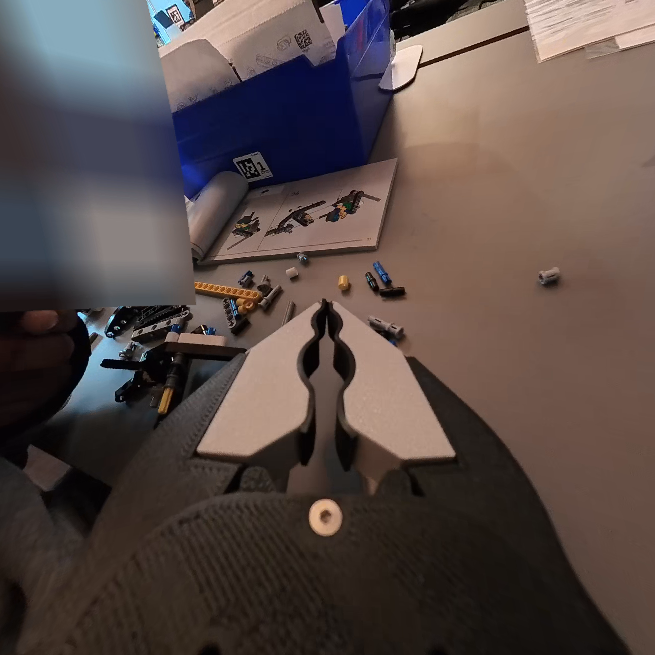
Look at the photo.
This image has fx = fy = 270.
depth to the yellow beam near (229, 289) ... 24 cm
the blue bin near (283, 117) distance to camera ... 26 cm
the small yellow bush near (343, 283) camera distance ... 20 cm
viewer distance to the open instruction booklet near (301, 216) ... 28 cm
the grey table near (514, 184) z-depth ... 20 cm
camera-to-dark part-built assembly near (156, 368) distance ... 20 cm
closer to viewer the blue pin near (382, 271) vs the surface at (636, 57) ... the blue pin near (382, 271)
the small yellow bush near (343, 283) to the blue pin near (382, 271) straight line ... 3 cm
